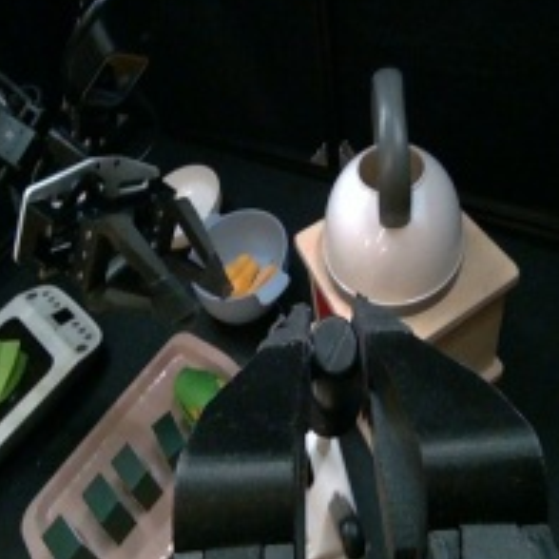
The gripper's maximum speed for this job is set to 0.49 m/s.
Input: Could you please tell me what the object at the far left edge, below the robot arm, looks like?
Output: It is a white, rounded device with a dark panel and something green on top.
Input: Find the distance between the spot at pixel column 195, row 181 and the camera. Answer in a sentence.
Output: The spot at pixel column 195, row 181 sits about 691 millimetres away.
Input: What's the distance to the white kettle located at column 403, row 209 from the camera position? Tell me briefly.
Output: 318 millimetres.
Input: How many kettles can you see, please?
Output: One kettle.
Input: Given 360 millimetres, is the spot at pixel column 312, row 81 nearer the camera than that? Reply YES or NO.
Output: NO
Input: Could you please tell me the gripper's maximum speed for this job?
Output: The gripper's maximum speed is 0.49 m/s.
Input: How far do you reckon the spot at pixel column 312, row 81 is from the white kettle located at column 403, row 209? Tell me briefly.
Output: roughly 344 millimetres
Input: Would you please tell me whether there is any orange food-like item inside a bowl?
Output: Yes, there are orange pieces in a bowl.
